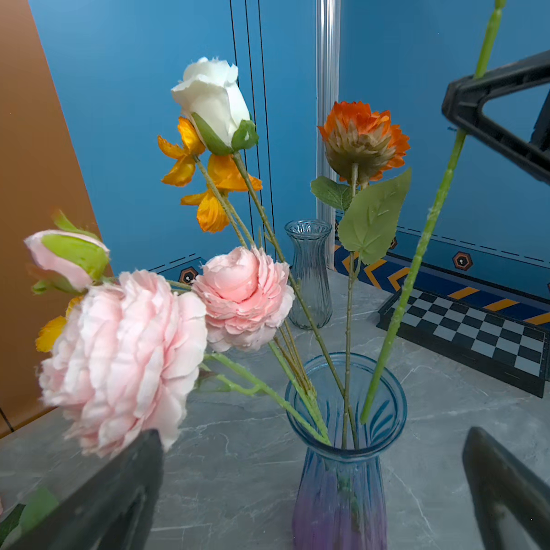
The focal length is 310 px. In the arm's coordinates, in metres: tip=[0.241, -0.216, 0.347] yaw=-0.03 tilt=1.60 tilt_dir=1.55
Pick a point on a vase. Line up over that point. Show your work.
Vase: at (339, 518)
Going straight down, the gripper lands: below the image
Offset right in the image ≈ 0.025 m
Offset up in the image ≈ 0.101 m
Image right, in the arm's axes = (cos(yaw), sin(yaw)) = (cos(-0.03), sin(-0.03)) = (1.000, -0.030)
Image up, in the arm's axes = (-sin(yaw), cos(yaw)) = (0.030, 1.000)
Move = offset right × image right + offset up × image up = 0.025 × (1.000, -0.030) + 0.101 × (0.030, 1.000) = (0.028, 0.100) m
New position = tip + move = (0.241, -0.216) + (0.028, 0.100) = (0.269, -0.116) m
Distance to move = √(0.028² + 0.100²) = 0.104 m
Lined up already (within 0.02 m)? 0.104 ≥ 0.02, so no
